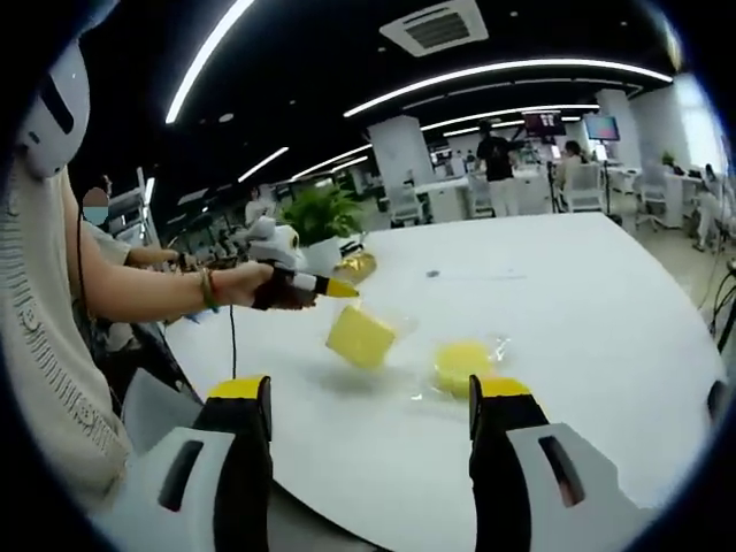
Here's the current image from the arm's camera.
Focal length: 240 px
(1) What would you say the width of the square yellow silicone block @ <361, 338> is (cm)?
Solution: 8.9 centimetres.
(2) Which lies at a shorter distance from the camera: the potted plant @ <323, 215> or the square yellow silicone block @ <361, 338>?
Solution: The square yellow silicone block.
